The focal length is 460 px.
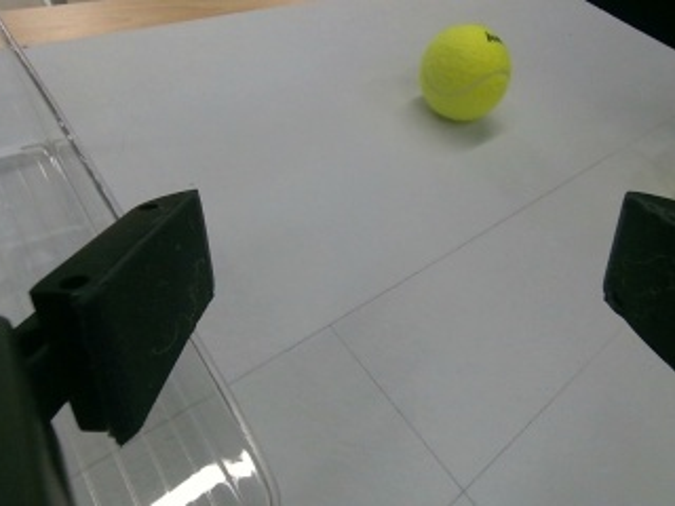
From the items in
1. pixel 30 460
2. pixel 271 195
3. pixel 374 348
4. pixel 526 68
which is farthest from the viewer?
pixel 526 68

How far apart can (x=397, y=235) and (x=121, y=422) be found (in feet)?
0.662

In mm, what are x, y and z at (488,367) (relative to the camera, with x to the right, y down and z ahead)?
(72, 55, 213)

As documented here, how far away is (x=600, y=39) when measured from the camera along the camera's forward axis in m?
0.491

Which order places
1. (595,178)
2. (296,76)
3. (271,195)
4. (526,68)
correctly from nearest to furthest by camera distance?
(271,195)
(595,178)
(296,76)
(526,68)

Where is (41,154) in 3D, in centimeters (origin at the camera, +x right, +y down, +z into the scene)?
(-16.3, -5.4, 26.8)

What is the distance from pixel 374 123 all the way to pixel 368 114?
0.44 inches

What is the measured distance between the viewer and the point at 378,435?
0.187 m

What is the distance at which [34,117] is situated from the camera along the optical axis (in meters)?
0.290

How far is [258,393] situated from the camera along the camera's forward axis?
192 mm

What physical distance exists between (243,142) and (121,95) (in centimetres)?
9.1

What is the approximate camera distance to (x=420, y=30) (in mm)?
436

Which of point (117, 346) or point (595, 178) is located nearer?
point (117, 346)

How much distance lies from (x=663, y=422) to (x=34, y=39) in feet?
1.663

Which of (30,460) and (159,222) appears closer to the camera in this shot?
(30,460)

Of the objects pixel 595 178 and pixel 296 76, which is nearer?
pixel 595 178

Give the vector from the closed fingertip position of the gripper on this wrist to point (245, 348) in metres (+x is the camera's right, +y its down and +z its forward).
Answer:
(-0.054, 0.046, 0.097)

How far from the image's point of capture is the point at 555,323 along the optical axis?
0.767 feet

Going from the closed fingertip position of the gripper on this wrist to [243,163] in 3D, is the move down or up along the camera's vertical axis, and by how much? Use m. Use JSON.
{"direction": "up", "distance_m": 0.049}

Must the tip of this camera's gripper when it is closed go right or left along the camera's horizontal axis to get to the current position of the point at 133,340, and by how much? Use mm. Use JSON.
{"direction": "left", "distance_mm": 46}

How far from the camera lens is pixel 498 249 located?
0.263 metres

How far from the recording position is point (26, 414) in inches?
2.03

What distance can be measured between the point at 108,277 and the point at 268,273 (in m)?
0.163

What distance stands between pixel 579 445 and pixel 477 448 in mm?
48

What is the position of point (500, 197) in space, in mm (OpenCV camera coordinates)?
(108, -37, 293)

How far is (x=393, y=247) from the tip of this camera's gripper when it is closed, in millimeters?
147

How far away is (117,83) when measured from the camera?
1.060ft
